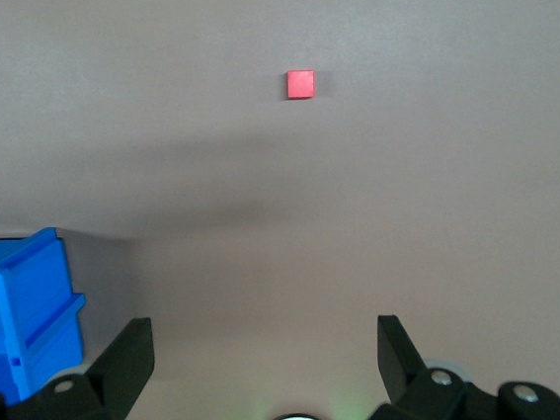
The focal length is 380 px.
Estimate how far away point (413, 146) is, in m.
0.548
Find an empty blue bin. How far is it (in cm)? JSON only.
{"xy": [32, 283], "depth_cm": 52.0}
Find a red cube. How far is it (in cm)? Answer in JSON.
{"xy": [301, 84], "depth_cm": 50.8}
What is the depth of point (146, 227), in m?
0.592
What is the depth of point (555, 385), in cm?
64.7
